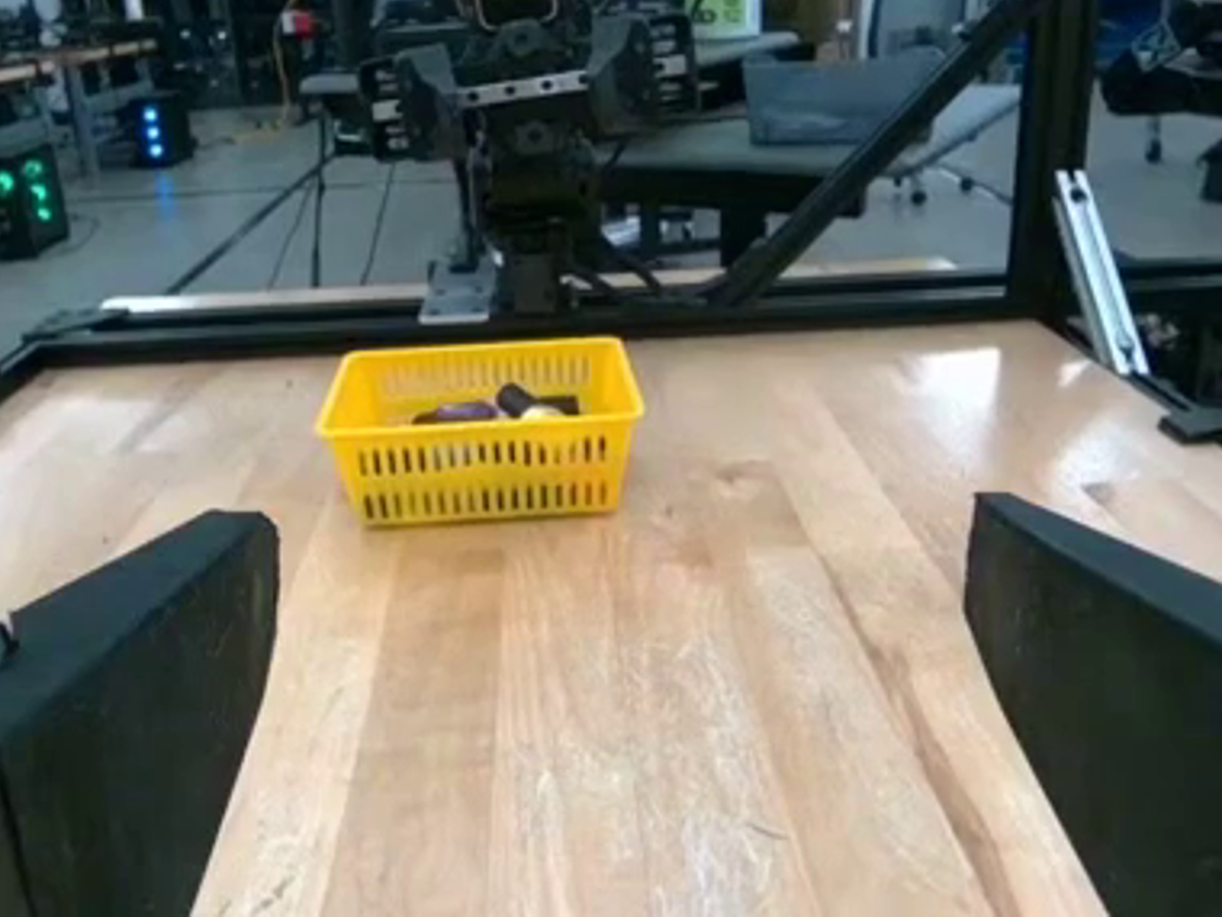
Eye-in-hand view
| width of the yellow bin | 140 mm |
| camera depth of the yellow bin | 488 mm |
